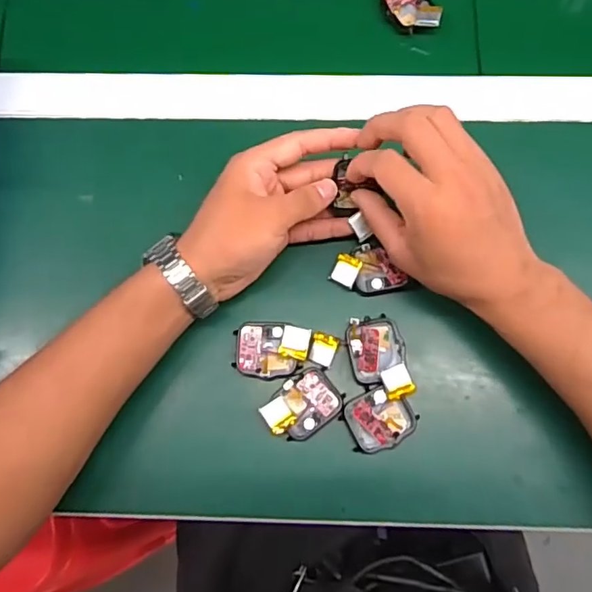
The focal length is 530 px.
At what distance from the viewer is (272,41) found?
468 mm

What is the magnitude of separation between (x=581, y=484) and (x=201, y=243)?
0.962 ft

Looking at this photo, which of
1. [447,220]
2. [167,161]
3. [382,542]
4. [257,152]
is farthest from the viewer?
[382,542]

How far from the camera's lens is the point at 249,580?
486 mm

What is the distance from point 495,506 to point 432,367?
102mm

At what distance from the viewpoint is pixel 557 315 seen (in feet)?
1.036

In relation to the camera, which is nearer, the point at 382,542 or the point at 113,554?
the point at 382,542

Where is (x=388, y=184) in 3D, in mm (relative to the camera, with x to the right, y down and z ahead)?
(55, -66, 312)

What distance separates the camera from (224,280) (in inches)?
13.62

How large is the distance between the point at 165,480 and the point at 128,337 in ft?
0.361

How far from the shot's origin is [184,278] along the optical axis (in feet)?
1.092

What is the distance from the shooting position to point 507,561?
0.508 metres

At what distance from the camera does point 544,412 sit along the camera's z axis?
363mm

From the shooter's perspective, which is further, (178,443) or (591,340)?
(178,443)

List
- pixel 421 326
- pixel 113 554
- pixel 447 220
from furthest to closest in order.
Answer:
pixel 113 554, pixel 421 326, pixel 447 220

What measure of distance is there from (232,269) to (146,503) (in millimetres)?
172

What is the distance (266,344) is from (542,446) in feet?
0.655

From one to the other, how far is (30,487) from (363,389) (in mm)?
215

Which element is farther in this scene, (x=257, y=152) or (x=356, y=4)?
(x=356, y=4)

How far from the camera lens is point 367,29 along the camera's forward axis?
1.493 feet

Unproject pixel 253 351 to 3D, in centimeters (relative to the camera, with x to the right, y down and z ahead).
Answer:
(-3.0, 3.8, 37.9)

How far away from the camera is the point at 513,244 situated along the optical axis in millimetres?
319

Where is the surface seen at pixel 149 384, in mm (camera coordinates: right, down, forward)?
(-100, 59, 368)
